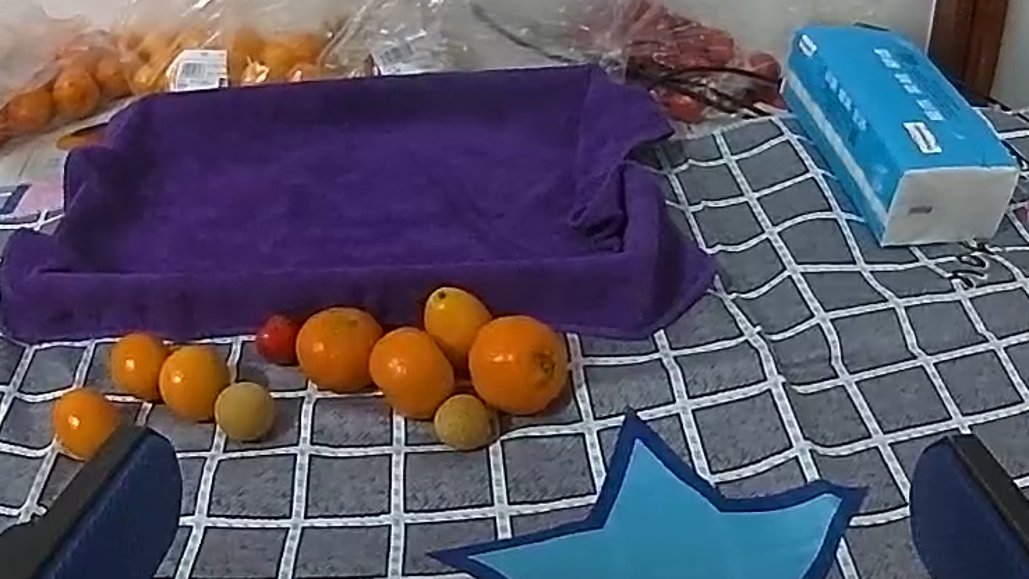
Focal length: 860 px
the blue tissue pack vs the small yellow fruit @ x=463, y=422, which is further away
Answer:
the blue tissue pack
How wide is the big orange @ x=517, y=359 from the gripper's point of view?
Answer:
43 millimeters
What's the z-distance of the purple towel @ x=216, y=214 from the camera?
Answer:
501 millimeters
